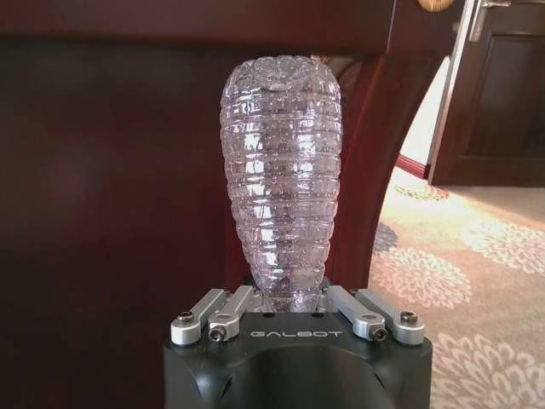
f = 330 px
Operator: Out of pixel x=408, y=37 and pixel x=504, y=228, which one is the farther away?
Robot: Pixel x=504, y=228 is further away.
Operator: Out of pixel x=423, y=257 and pixel x=509, y=372, which one is the farther away?
Robot: Pixel x=423, y=257 is further away.
Operator: Out of pixel x=416, y=285 and pixel x=433, y=118, which one is the farther away?
Robot: Pixel x=433, y=118 is further away.
Operator: How far does pixel x=427, y=159 lie from the point of view of this shot?
Robot: That's 193.7 centimeters.
Operator: How distant is pixel x=504, y=228 from pixel x=416, y=285?
Robot: approx 68.9 centimeters
